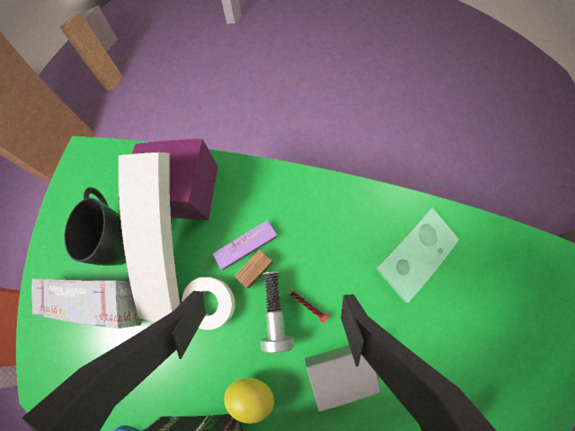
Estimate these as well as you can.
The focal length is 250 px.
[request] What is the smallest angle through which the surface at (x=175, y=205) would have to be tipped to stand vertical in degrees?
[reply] 1
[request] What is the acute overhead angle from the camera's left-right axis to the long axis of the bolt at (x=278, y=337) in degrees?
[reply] 85
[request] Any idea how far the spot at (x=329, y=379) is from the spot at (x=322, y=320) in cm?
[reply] 7
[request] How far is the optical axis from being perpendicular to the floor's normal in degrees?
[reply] 73
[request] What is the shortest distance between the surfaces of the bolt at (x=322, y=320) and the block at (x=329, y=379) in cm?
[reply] 4
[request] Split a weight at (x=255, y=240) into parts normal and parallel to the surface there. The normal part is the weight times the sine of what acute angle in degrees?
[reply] 90
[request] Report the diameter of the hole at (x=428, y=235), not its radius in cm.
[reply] 3
